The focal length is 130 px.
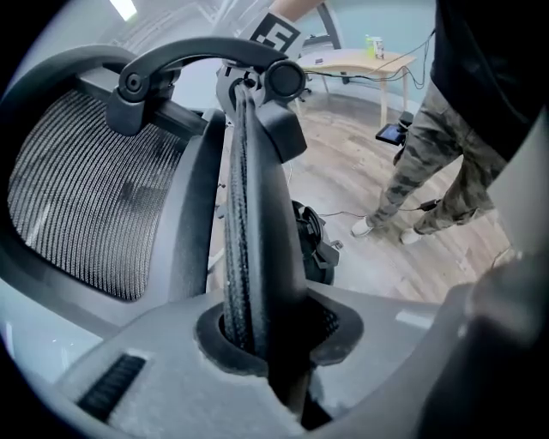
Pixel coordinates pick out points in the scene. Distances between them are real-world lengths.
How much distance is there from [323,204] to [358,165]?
51.9 centimetres

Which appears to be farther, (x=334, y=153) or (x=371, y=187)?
(x=334, y=153)

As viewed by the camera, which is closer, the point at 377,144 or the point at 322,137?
the point at 377,144

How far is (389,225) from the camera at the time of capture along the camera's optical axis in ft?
2.495

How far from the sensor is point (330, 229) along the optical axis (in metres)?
0.971

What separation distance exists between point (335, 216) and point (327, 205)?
4.91 inches

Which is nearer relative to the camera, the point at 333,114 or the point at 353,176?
the point at 353,176

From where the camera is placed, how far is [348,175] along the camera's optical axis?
1049mm

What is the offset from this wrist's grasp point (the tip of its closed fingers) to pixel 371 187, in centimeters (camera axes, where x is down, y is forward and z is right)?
(-31.6, 80.9, 79.0)

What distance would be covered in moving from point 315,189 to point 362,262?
29.11 inches

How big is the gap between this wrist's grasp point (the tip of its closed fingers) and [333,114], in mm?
2165

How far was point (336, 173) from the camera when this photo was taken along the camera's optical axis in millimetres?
1110

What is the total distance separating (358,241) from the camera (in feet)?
2.767

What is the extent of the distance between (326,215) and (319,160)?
2.067 feet

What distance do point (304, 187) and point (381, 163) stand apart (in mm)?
769

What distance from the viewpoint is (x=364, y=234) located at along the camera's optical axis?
0.835 metres

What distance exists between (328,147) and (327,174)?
1.240ft

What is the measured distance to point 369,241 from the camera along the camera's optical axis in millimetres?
804

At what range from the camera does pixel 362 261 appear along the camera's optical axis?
781mm

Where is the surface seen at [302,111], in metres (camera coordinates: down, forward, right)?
(-1.813, 1.780, 0.460)

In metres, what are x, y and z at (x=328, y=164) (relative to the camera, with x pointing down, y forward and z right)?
(-0.549, 1.190, 0.533)

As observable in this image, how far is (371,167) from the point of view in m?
0.967

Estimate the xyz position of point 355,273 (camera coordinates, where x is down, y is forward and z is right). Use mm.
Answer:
(378, 777, 559)
